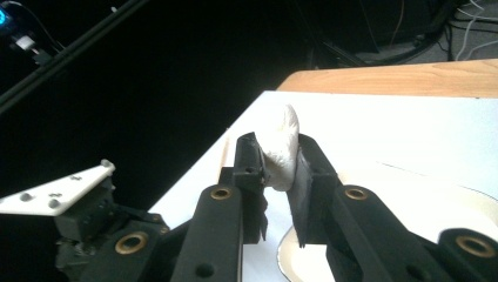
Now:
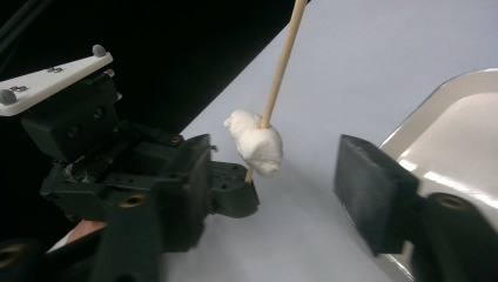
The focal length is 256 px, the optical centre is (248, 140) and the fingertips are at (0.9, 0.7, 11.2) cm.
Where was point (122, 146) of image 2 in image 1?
[117, 225]
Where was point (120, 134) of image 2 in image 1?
[115, 216]
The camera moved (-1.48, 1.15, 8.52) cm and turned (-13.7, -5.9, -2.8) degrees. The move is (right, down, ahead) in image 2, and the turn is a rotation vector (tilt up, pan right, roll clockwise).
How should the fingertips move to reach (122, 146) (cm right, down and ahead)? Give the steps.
Match in image 1: (117, 225)
Lens distortion: small
Corrected for the turn = (117, 225) rotated by (13.7, 5.9, 2.8) degrees = (151, 153)
Parallax in x = 151 − 122 = 29 px
Pixels from centre = 151 − 248 = -97 px
Depth = (focal length × move right − pixels from centre × move ahead) / parallax = (256 × (-1.48) − (-97) × 8.52) / 29 = (-378.88 − (-826.44)) / 29 = 447.56 / 29 = 15.4 cm
Right of the camera = (x − centre x) × depth / focal length = (122 − 248) × 15.4 / 256 = -7.6 cm
Down from the camera = (y − centre y) × depth / focal length = (146 − 140) × 15.4 / 256 = 0.4 cm
Offset = (right, down, depth) − fingertips = (-7.6, 0.4, 15.4) − (0.9, 0.7, 11.2) = (-8.5, -0.3, 4.2) cm
Would the fingertips close on that exact spot? no
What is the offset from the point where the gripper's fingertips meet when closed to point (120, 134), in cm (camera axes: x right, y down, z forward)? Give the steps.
Match in image 1: (115, 216)
Lens distortion: small
Corrected for the turn = (115, 216) rotated by (13.7, 5.9, 2.8) degrees = (149, 145)
Parallax in x = 149 − 120 = 29 px
Pixels from centre = 149 − 248 = -99 px
Depth = (focal length × move right − pixels from centre × move ahead) / parallax = (256 × (-1.48) − (-99) × 8.52) / 29 = (-378.88 − (-843.48)) / 29 = 464.6 / 29 = 16.0 cm
Right of the camera = (x − centre x) × depth / focal length = (120 − 248) × 16.0 / 256 = -8.0 cm
Down from the camera = (y − centre y) × depth / focal length = (134 − 140) × 16.0 / 256 = -0.4 cm
Offset = (right, down, depth) − fingertips = (-8.0, -0.4, 16.0) − (0.9, 0.7, 11.2) = (-8.9, -1.1, 4.8) cm
Would the fingertips close on that exact spot? no
